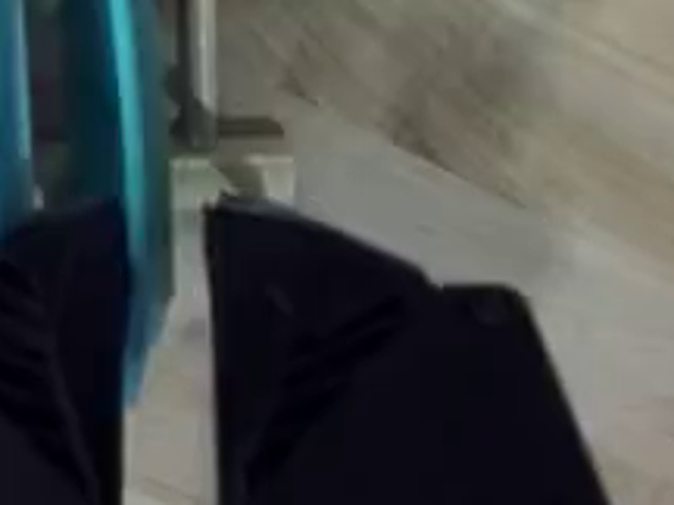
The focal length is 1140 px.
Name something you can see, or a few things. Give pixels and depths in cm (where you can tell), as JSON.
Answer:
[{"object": "dish rack", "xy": [244, 160], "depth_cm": 30.2}, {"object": "outermost blue plate", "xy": [107, 38]}]

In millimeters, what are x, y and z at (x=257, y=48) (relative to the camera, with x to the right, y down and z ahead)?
(-21, -55, 303)

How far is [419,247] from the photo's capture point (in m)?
0.339

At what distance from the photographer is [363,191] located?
1.075 ft

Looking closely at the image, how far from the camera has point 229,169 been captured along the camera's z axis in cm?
30.1

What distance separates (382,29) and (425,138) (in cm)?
3.5

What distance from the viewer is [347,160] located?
12.69 inches

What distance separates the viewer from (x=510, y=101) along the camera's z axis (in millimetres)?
322

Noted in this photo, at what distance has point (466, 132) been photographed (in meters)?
0.325

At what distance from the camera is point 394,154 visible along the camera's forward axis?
0.324m

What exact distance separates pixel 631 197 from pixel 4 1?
0.204 m

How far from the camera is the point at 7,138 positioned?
0.198 meters

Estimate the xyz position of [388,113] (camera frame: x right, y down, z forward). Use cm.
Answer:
(1.4, -3.8, 31.8)
